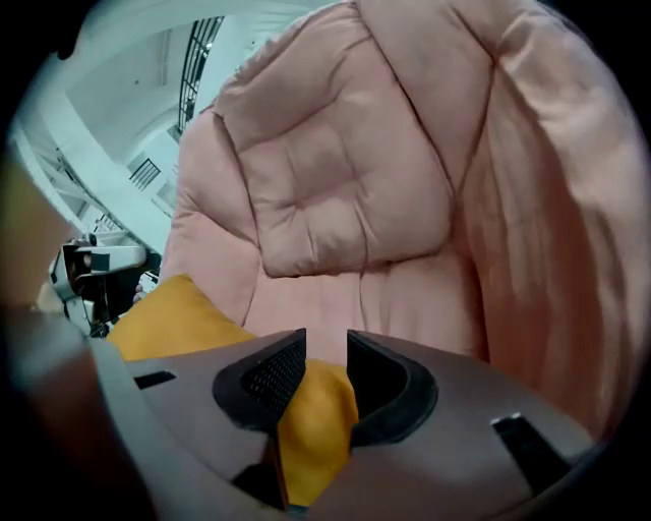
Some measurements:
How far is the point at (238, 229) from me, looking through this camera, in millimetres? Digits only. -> 302
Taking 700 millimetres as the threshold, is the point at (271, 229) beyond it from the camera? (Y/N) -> N
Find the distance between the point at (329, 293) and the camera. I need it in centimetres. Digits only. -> 24.9
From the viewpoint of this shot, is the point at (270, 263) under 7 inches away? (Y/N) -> N
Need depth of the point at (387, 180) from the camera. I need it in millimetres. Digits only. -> 182
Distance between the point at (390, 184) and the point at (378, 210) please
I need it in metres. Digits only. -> 0.037
